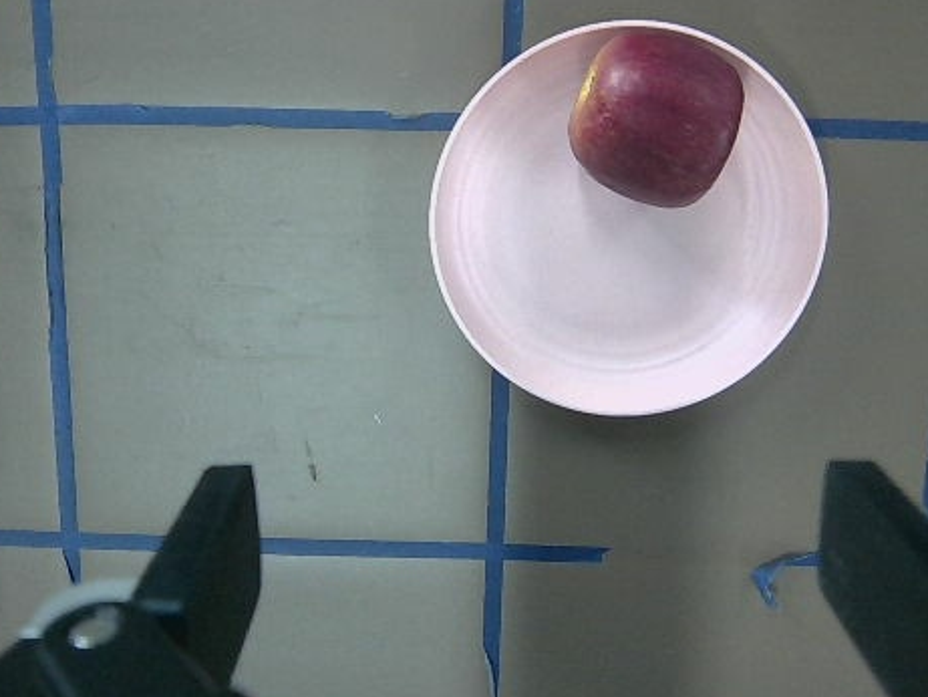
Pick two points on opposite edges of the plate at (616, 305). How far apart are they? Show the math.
Physical size ≈ 19.7 cm
Edges: (429, 217), (828, 217)
Apparent size = 828 − 429 = 399 px
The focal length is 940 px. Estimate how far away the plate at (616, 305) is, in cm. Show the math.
Distance = focal length × physical size ÷ apparent size = 940 × 19.7 ÷ 399 = 46.4 cm
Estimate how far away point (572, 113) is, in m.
0.44
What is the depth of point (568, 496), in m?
0.52
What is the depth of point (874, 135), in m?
0.49
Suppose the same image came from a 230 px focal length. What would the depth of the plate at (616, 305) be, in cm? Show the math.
Distance = focal length × physical size ÷ apparent size = 230 × 19.7 ÷ 399 = 11.4 cm
